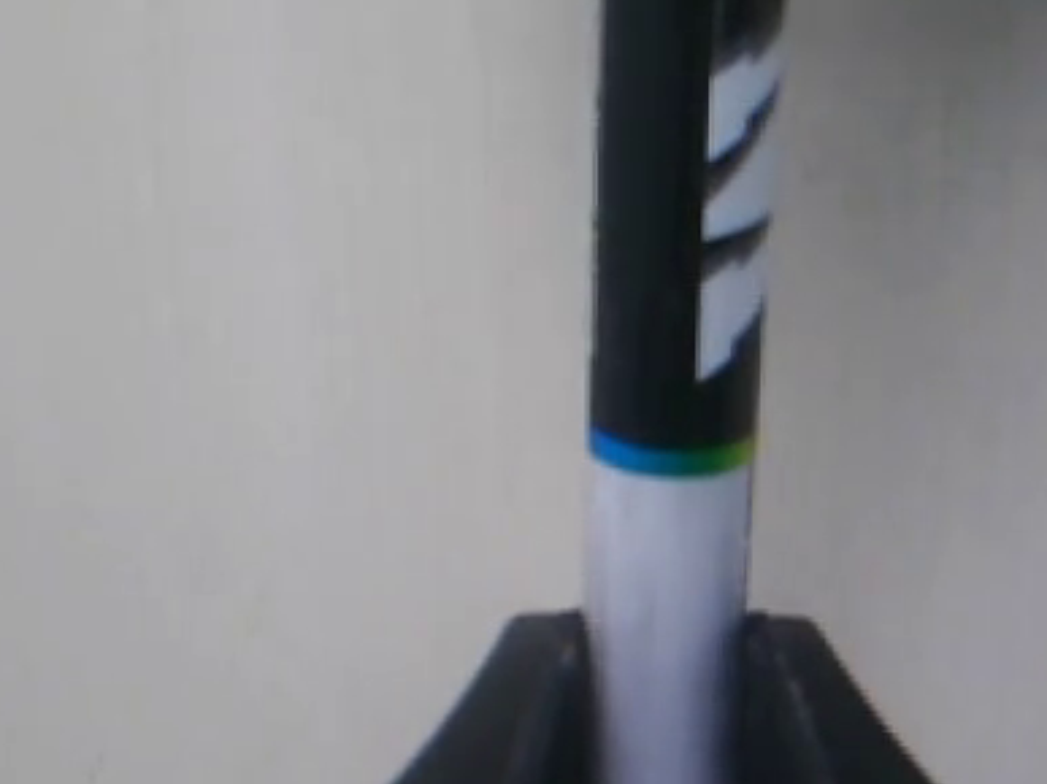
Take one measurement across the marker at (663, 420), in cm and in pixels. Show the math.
Real size ≈ 1.4 cm
Opposite edges: (590, 419), (757, 422)
Size in the image = √((757 - 590)² + (422 - 419)²) = 167 px
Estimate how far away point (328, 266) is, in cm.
17.8
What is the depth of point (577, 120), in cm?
16.0
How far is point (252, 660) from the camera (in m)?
0.199
